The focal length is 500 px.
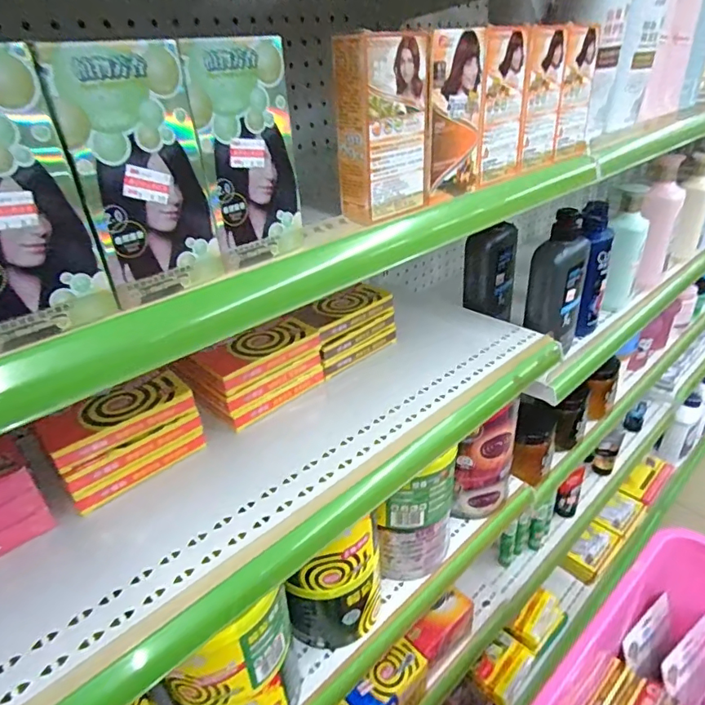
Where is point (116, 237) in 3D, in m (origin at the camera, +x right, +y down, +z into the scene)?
(-0.120, -0.058, 0.255)

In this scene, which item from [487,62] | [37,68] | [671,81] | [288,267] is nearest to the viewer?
[37,68]

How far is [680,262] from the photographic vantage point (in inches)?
40.34

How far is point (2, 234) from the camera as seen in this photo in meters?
0.223

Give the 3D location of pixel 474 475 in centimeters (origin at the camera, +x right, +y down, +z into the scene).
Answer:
(18.6, 18.7, 76.4)

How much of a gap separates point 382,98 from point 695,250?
1021 millimetres

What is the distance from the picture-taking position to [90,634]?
0.362 meters

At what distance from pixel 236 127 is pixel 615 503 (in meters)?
1.746

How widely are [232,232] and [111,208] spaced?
0.072 m

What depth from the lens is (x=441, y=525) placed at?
26.59 inches

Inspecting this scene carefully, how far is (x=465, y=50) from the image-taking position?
38.2 centimetres

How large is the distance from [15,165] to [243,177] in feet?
0.383

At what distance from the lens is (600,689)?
0.818 metres

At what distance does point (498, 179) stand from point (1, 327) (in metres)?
0.410

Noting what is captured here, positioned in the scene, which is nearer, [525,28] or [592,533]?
[525,28]

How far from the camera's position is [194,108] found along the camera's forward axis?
0.267 metres

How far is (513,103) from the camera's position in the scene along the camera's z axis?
44.5 centimetres

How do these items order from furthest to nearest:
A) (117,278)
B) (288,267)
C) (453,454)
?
(453,454) > (288,267) > (117,278)

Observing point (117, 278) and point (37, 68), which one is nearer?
point (37, 68)

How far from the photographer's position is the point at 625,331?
903 millimetres

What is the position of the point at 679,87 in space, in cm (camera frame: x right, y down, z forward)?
(47.3, -38.3, 72.7)

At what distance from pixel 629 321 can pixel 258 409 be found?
27.93 inches

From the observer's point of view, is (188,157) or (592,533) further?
(592,533)
